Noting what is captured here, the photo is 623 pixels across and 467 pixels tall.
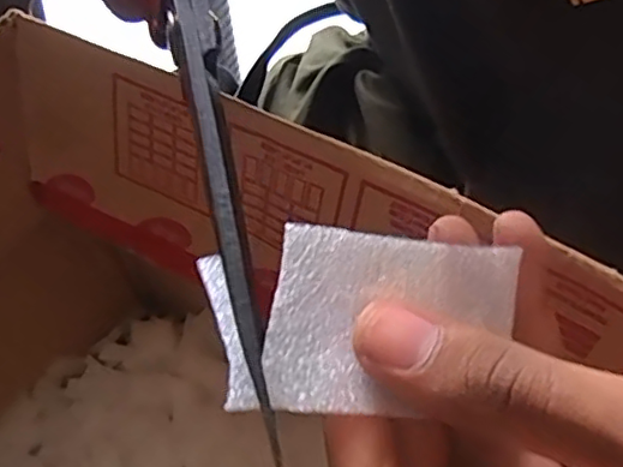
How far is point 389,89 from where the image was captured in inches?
14.61

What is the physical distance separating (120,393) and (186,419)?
38mm

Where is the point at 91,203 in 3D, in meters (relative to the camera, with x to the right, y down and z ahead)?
(-0.084, -0.012, 0.264)

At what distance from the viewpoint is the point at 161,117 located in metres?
0.222

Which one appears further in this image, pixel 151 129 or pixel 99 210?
pixel 99 210

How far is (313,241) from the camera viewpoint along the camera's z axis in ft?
0.479

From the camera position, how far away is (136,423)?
1.162 ft

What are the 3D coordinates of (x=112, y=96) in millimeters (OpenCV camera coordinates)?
(-66, -45, 227)

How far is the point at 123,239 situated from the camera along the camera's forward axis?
0.268 metres

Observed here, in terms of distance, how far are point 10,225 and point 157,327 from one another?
0.413ft

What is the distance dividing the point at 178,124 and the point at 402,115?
170 mm

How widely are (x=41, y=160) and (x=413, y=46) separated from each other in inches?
6.50

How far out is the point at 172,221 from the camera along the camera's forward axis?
247mm

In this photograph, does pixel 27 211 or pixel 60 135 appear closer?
pixel 60 135

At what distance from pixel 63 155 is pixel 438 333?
175 mm

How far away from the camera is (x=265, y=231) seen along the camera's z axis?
229 millimetres

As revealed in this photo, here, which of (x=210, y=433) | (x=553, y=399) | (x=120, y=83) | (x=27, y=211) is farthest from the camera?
(x=210, y=433)

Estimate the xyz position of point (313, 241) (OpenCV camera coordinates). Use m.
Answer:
(0.000, 0.002, 0.146)

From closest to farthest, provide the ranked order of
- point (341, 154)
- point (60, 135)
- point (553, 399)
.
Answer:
point (553, 399)
point (341, 154)
point (60, 135)

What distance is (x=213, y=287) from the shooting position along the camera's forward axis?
14.7cm

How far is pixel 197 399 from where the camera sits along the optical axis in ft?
1.188

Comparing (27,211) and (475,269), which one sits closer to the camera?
(475,269)
